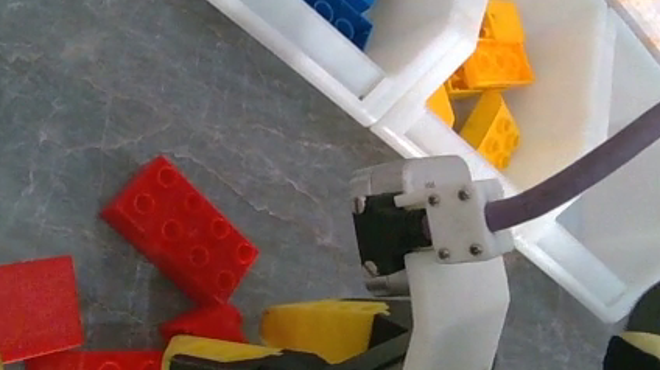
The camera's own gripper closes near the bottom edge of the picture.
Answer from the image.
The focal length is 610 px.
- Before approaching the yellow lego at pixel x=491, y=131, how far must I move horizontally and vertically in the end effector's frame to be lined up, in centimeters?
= 11.9 right / 8.8 down
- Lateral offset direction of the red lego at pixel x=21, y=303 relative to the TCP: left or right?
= left
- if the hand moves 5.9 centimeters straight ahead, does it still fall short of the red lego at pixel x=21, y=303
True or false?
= true
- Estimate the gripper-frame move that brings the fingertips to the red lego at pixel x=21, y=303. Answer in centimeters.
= 9.3 left / 6.5 down / 8.9 forward
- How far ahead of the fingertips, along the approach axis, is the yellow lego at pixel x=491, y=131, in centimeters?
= 27.7
